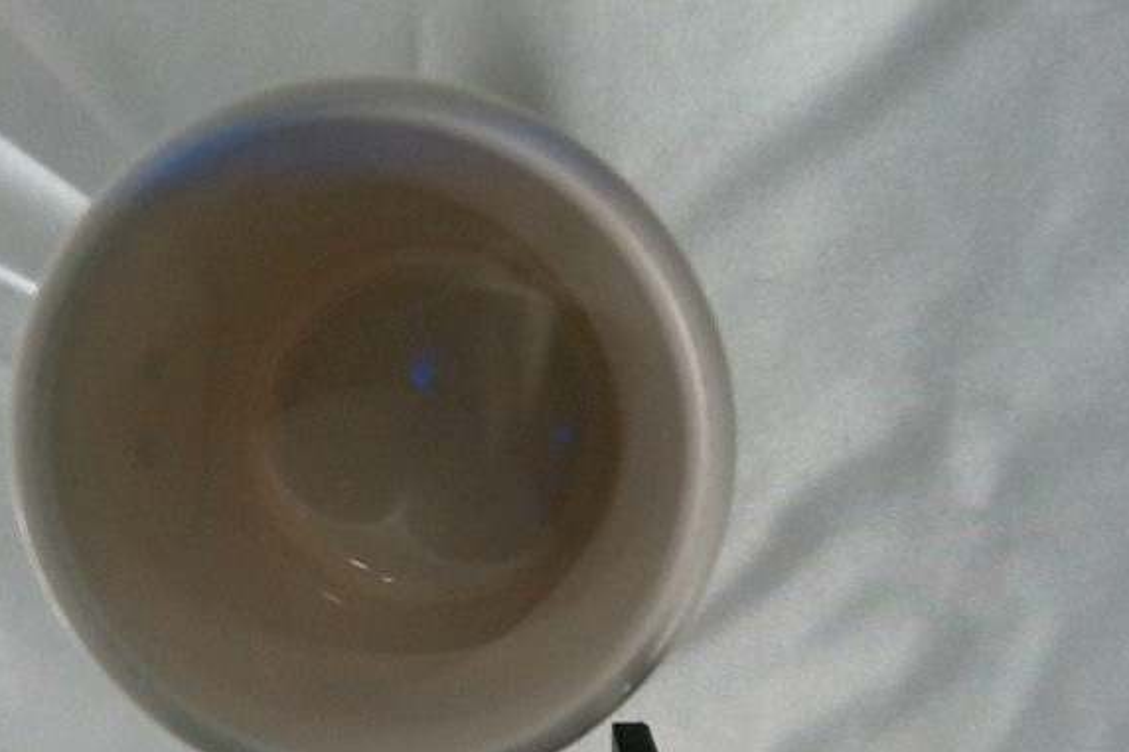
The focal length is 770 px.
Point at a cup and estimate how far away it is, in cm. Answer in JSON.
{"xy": [374, 395], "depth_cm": 18.0}
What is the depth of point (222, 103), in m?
0.178
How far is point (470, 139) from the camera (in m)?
0.105
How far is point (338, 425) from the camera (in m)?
0.180
